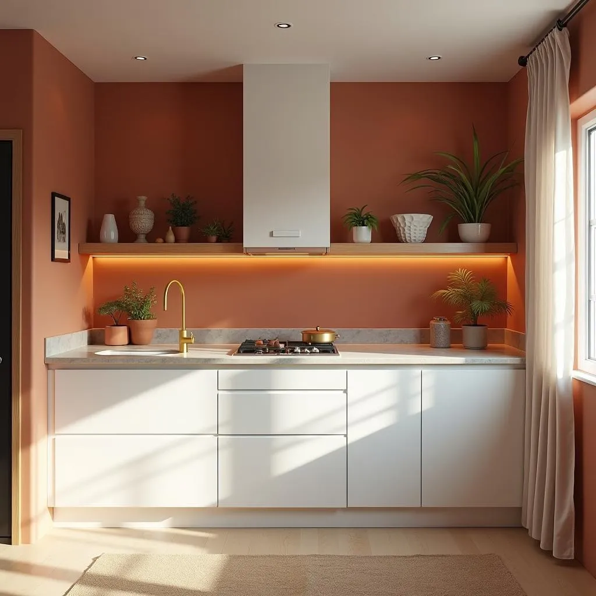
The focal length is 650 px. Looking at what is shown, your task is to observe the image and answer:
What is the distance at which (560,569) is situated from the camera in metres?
2.99

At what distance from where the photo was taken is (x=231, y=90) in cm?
414

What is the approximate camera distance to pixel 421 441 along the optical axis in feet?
11.3

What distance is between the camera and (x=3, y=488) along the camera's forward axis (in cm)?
329

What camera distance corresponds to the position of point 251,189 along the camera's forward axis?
3730 millimetres

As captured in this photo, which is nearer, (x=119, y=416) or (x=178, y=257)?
(x=119, y=416)

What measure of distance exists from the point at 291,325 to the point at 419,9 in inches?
78.1

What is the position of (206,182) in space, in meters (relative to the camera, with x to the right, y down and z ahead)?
(-0.59, -0.74, 4.16)

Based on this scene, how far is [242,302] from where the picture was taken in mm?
4168

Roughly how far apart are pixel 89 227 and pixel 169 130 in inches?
31.3

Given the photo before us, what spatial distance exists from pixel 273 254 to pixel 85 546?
1.89 m

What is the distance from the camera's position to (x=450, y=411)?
11.3 ft

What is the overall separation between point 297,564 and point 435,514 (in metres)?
0.89

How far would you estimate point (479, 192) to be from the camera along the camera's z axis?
396 cm

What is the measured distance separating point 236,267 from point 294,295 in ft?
1.36

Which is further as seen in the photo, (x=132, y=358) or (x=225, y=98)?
(x=225, y=98)

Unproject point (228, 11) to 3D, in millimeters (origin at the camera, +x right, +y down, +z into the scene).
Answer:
(-329, -1355, 3076)

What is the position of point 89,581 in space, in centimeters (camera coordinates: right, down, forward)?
(-92, 125, 287)

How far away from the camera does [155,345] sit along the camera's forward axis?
13.5ft

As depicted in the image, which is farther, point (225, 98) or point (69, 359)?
point (225, 98)

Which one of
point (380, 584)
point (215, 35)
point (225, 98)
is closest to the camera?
point (380, 584)

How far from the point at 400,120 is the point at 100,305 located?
2.25 m

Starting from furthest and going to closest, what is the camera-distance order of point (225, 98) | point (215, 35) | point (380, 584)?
point (225, 98), point (215, 35), point (380, 584)
